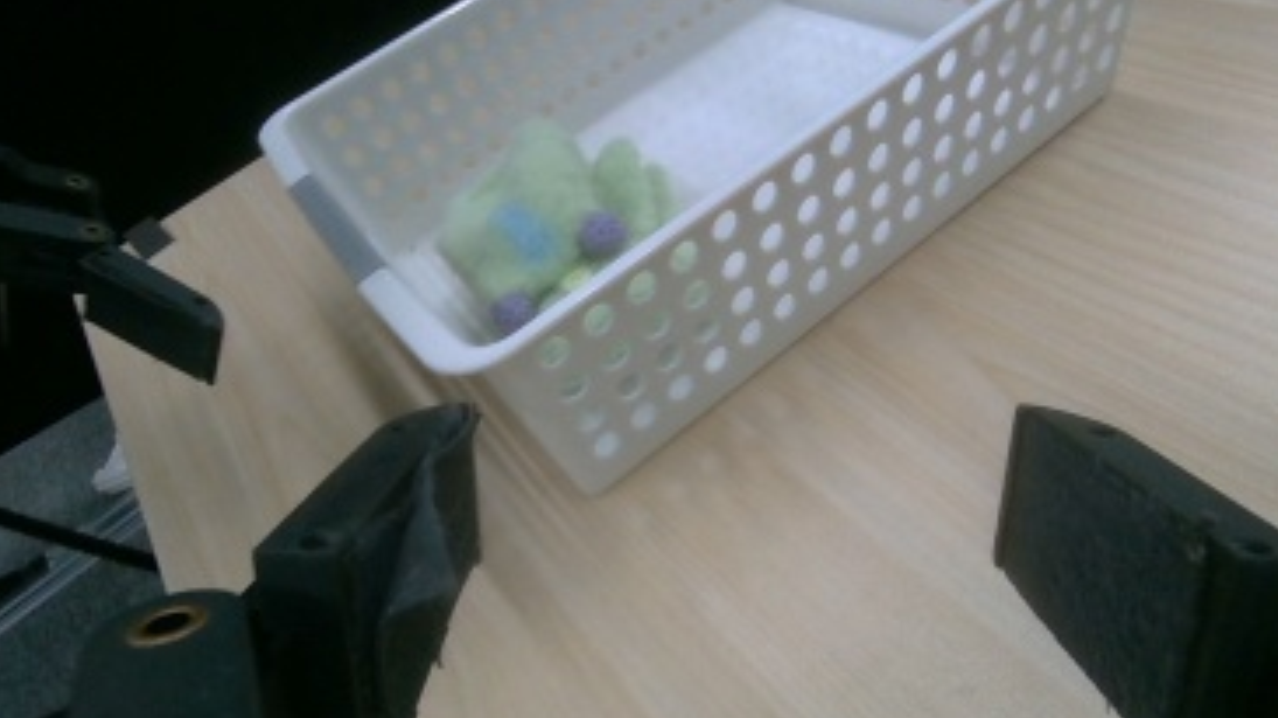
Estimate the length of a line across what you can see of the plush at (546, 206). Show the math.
Actual span ≈ 8.3 cm
Opposite edges: (458, 272), (633, 144)
Apparent span = √((633 - 458)² + (272 - 144)²) = 217 px
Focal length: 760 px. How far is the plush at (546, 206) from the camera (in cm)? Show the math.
Depth = focal length · actual span / apparent span = 760 · 8.3 / 217 = 29.1 cm
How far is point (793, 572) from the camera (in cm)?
21.9
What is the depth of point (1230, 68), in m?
0.295
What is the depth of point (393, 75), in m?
0.330
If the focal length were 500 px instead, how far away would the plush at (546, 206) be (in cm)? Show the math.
Depth = focal length · actual span / apparent span = 500 · 8.3 / 217 = 19.1 cm
